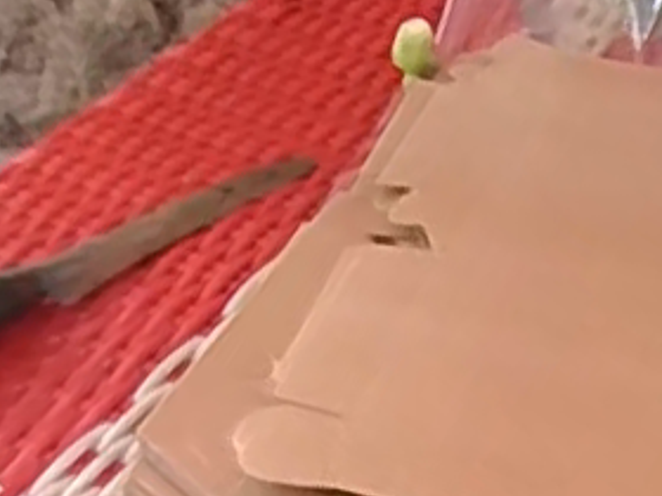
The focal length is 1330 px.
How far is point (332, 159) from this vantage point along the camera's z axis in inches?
24.63

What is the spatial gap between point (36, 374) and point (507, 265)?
0.595 feet

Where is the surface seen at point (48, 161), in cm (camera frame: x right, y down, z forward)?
(-12.7, -3.8, 61.5)

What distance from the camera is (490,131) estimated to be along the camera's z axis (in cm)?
58.8

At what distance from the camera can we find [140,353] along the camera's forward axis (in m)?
0.520

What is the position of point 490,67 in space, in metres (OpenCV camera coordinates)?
(0.076, -0.086, 0.638)

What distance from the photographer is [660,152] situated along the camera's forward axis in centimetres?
57.1

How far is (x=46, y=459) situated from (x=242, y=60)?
29.1 centimetres

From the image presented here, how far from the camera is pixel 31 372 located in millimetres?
503

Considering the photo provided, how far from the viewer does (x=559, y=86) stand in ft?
2.055

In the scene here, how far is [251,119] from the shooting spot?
0.656 metres

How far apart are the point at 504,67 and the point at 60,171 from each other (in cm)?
21.3

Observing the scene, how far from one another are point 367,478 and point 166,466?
7.2 cm

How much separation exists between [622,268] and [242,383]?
6.04 inches

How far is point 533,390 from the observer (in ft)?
1.461

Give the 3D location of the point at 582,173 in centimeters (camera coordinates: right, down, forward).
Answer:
(10.7, -3.2, 56.2)

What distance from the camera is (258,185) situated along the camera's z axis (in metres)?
0.606
